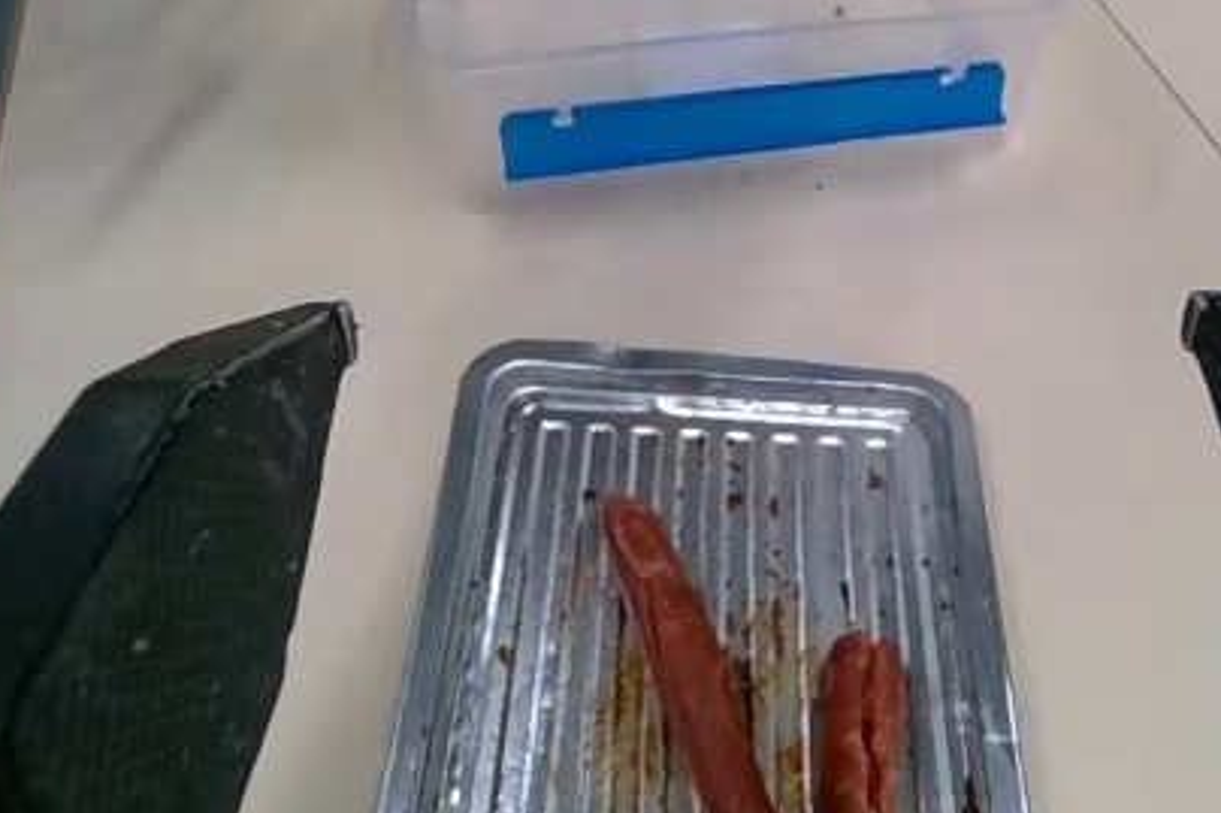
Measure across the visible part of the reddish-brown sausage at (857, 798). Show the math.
True size ≈ 1.6 cm
Edges: (817, 797), (896, 800)
Apparent size = √((896 − 817)² + (800 − 797)²) = 79 px
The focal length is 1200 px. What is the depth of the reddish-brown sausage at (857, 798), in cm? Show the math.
Depth = focal length × true size / apparent size = 1200 × 1.6 / 79 = 24.3 cm
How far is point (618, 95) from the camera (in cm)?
33.0
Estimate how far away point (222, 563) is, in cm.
7.5
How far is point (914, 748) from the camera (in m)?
0.263
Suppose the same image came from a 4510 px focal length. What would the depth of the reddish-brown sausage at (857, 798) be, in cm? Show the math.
Depth = focal length × true size / apparent size = 4510 × 1.6 / 79 = 91.3 cm
